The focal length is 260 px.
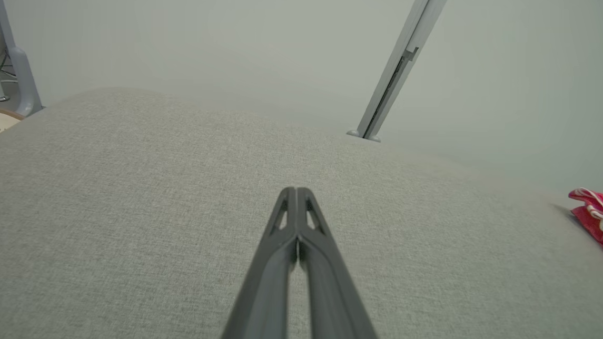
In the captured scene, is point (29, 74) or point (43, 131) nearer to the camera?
point (43, 131)

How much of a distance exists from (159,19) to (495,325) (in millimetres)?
838

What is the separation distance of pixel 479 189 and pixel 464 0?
48.9 cm

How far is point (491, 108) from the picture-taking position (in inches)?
29.62

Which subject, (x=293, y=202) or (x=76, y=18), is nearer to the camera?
(x=293, y=202)

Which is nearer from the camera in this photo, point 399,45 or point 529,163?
point 399,45

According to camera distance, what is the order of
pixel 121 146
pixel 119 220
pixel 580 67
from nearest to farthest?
1. pixel 119 220
2. pixel 121 146
3. pixel 580 67

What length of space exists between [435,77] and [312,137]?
50.8 cm

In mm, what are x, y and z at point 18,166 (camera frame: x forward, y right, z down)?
(226, -262, -3)

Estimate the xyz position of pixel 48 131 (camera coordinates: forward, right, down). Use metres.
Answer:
(0.277, -0.282, -0.043)

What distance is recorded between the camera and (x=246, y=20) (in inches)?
24.97

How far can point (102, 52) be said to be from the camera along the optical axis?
26.37 inches

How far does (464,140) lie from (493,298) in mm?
705

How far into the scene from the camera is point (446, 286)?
231mm

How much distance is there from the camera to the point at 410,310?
205 millimetres

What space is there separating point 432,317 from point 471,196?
0.806 feet

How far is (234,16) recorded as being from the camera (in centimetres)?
62.8

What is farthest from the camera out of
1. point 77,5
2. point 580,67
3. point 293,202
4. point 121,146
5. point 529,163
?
point 529,163

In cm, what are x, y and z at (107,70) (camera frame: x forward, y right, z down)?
(69.7, -53.4, -27.3)

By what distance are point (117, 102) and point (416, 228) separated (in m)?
0.42

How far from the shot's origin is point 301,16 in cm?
62.9

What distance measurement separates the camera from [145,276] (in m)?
0.17

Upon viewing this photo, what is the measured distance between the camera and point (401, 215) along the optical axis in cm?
29.4
